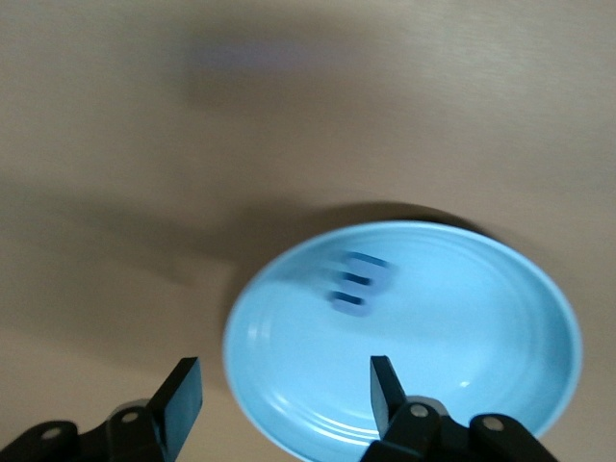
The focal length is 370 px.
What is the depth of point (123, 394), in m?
0.281
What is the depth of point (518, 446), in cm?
9.2
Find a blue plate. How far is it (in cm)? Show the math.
Pixel: (475, 329)
Opposite edges: (224, 362), (572, 312)
Size in the image = √((572 - 224)² + (362 - 312)²) = 352 px
Real size ≈ 18.9 cm
Depth = focal length · real size / size in the image = 370 · 18.9 / 352 = 19.9 cm
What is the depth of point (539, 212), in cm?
19.0
